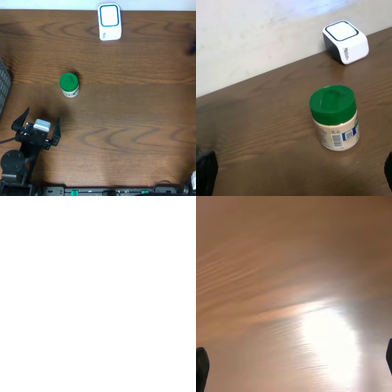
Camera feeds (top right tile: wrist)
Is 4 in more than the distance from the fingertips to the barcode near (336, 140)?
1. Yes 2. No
2
